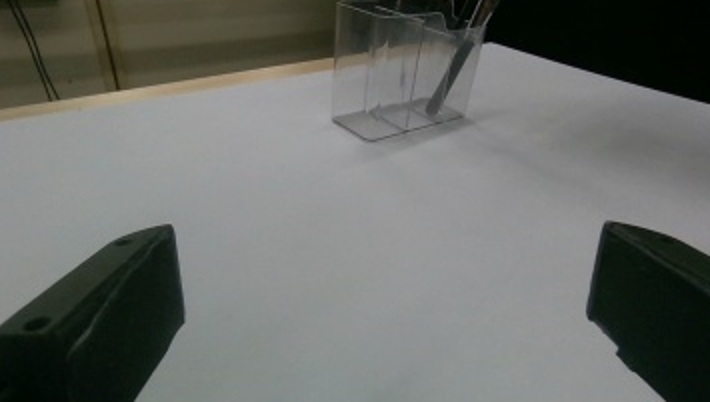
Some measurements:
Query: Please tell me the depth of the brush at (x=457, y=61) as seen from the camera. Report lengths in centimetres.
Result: 38.2 cm
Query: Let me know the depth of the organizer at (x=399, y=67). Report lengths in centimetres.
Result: 34.4 cm
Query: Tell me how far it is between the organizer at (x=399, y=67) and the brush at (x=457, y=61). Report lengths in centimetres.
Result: 6.8 cm
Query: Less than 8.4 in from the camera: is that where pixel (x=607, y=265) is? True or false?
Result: true
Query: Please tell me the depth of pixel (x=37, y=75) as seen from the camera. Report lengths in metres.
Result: 1.209 m
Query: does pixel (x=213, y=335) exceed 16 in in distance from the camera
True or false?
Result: false
